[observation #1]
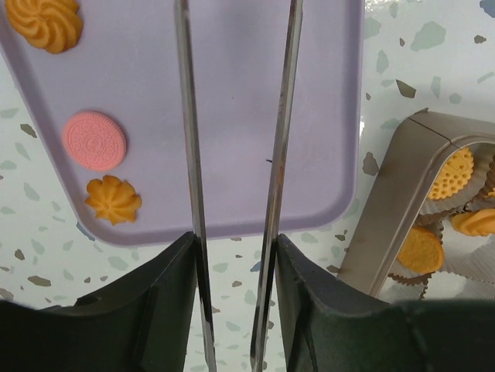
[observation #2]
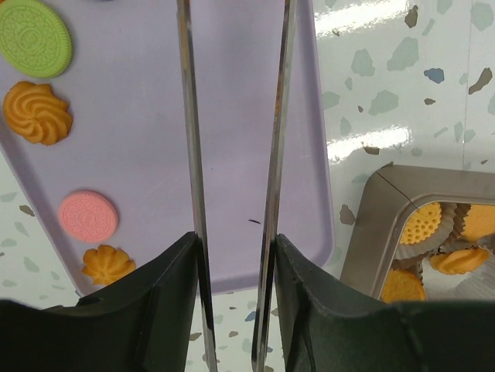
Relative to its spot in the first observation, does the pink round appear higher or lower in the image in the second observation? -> Lower
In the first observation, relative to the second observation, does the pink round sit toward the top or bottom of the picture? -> Top
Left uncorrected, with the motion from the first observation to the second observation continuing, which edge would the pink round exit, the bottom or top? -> Bottom
